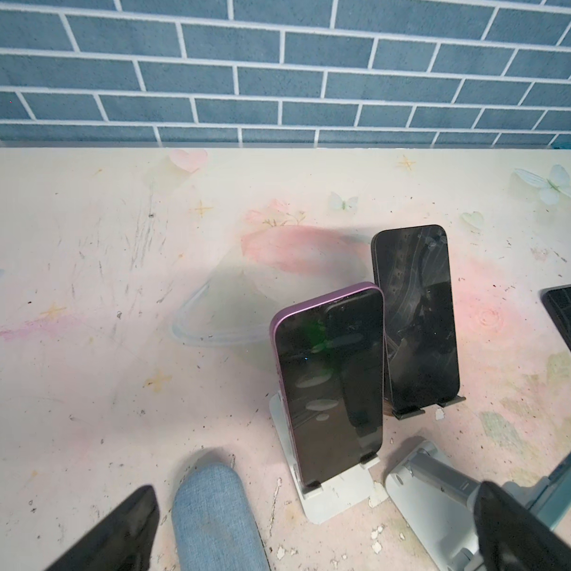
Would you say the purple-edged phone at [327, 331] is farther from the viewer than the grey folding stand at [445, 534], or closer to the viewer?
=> closer
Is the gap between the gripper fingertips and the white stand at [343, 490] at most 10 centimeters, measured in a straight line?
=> no
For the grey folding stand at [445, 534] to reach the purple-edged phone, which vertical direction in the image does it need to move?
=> up
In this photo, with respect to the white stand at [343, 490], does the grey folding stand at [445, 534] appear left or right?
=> right
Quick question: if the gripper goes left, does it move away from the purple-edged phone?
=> yes
